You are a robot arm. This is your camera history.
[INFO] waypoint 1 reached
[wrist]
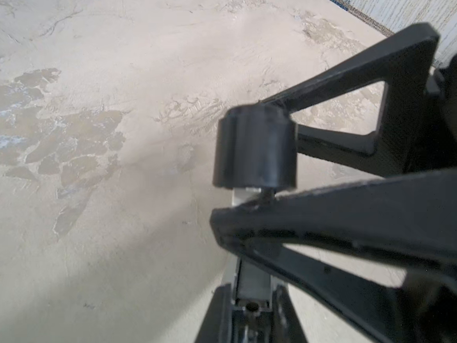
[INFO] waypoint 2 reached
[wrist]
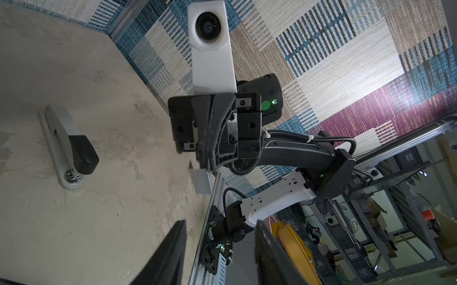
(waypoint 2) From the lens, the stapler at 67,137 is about 27.5 centimetres away.
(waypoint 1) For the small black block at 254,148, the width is 2.5 centimetres.
